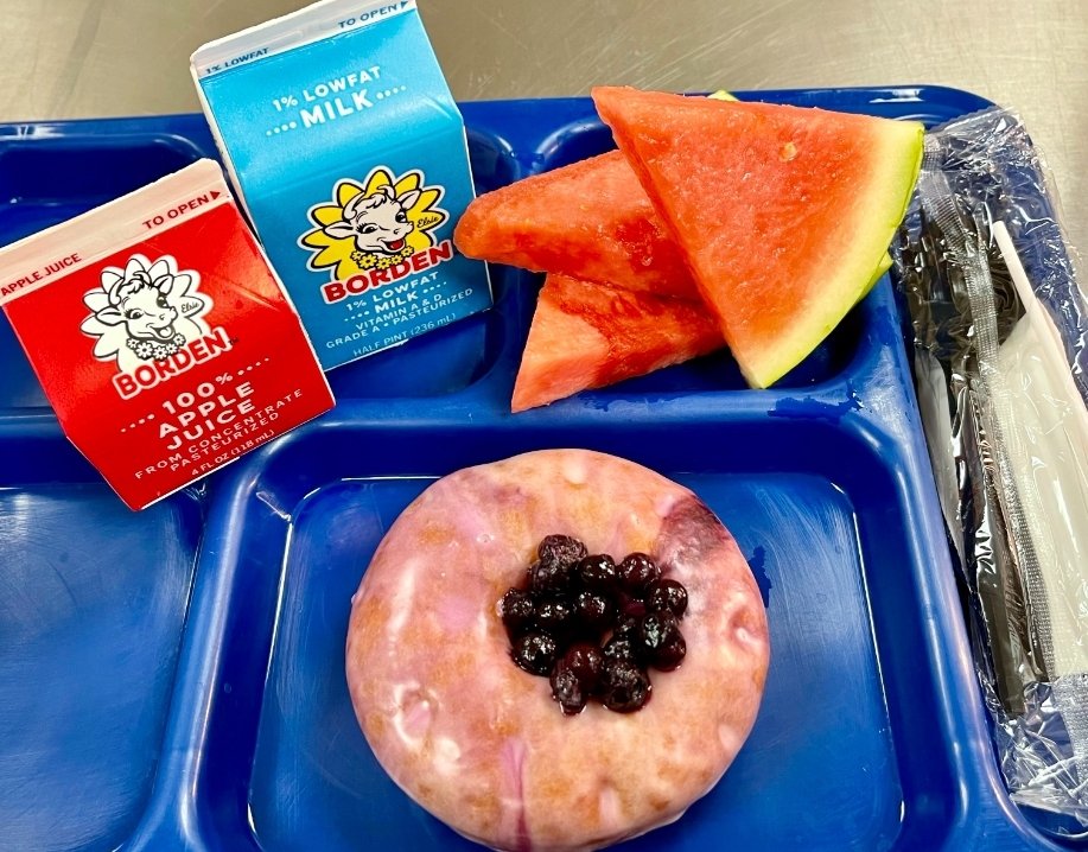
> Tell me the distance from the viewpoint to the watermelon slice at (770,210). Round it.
42 centimetres
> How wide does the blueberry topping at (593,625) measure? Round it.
5 centimetres
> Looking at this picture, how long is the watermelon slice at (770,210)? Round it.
11 centimetres
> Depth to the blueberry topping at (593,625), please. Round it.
37 centimetres
